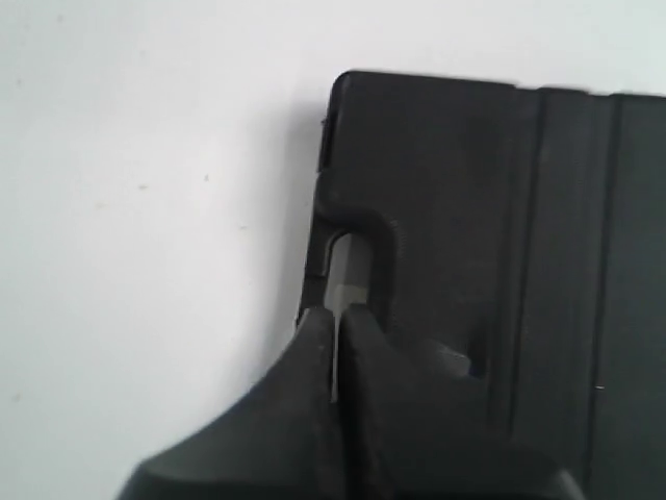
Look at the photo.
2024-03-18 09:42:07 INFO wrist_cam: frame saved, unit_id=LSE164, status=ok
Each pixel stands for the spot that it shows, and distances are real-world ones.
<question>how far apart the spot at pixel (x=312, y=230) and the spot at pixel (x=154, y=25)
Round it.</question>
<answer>7 inches</answer>
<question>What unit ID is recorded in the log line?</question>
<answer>LSE164</answer>
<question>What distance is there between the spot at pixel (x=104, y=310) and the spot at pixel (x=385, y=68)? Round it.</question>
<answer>9 inches</answer>
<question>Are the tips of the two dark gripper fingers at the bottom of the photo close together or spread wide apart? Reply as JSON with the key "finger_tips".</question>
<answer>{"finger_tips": "close together"}</answer>
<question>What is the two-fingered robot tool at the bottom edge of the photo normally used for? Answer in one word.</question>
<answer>Grasping</answer>
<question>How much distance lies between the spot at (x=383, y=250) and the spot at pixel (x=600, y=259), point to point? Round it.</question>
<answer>4 inches</answer>
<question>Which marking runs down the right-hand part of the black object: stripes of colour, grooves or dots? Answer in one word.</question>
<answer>Grooves</answer>
